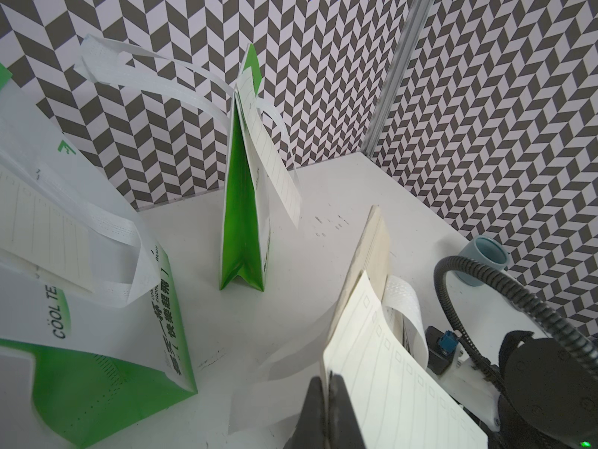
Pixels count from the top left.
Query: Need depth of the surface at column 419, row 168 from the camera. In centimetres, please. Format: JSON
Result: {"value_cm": 69.8}
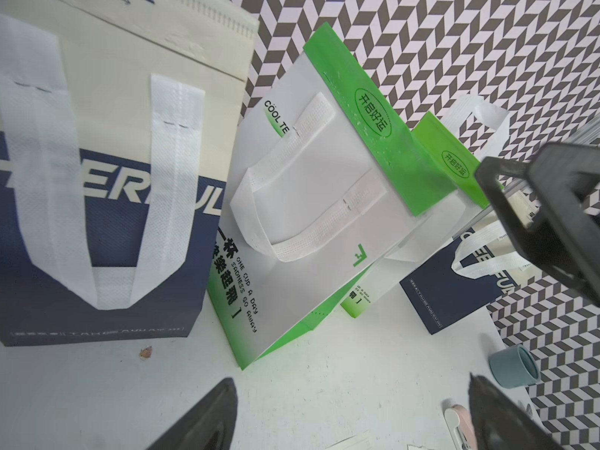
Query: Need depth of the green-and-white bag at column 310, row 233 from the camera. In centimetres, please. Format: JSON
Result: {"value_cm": 23.8}
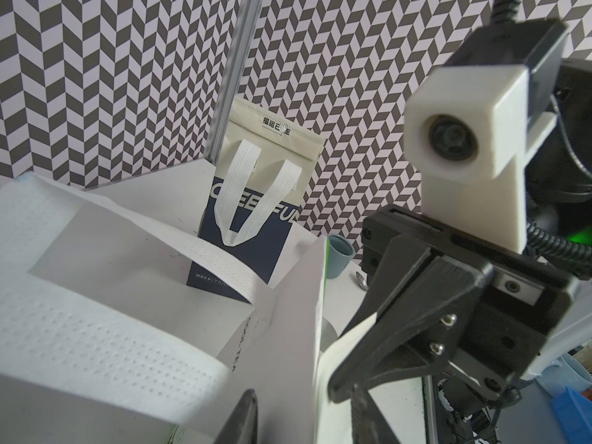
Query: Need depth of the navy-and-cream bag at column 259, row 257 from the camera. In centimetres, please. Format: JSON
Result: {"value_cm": 39.6}
